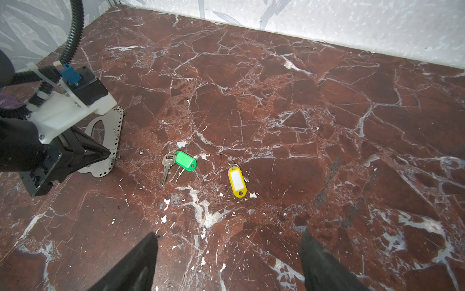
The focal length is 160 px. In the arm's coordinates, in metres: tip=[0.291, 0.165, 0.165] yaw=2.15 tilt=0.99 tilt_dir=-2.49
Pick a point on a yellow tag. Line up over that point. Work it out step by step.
Yellow tag: at (236, 182)
Spot straight below the gripper: (237, 244)
Offset right in the image ≈ 0.003 m
Offset up in the image ≈ 0.082 m
Image right, in the arm's axes = (cos(yaw), sin(yaw)) = (cos(2.15), sin(2.15)) = (-0.547, 0.837)
Image up, in the arm's axes = (-sin(yaw), cos(yaw)) = (-0.837, -0.547)
Move = offset right × image right + offset up × image up = 0.003 × (-0.547, 0.837) + 0.082 × (-0.837, -0.547) = (-0.070, -0.042) m
Goal = tip + move = (0.291, 0.165) + (-0.070, -0.042) = (0.221, 0.123) m
Distance to move = √((-0.070)² + (-0.042)²) = 0.082 m
Lined up to begin with (within 0.02 m)? 0.082 ≥ 0.02, so no
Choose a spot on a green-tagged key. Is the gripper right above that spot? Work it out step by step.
Green-tagged key: at (167, 165)
Spot straight below the gripper: (237, 244)
Offset right in the image ≈ -0.119 m
Offset up in the image ≈ 0.116 m
Image right, in the arm's axes = (cos(yaw), sin(yaw)) = (cos(2.15), sin(2.15)) = (-0.547, 0.837)
Image up, in the arm's axes = (-sin(yaw), cos(yaw)) = (-0.837, -0.547)
Move = offset right × image right + offset up × image up = -0.119 × (-0.547, 0.837) + 0.116 × (-0.837, -0.547) = (-0.032, -0.163) m
Goal = tip + move = (0.291, 0.165) + (-0.032, -0.163) = (0.259, 0.002) m
Distance to move = √((-0.032)² + (-0.163)²) = 0.166 m
Lined up (within 0.02 m)? 0.166 ≥ 0.02, so no
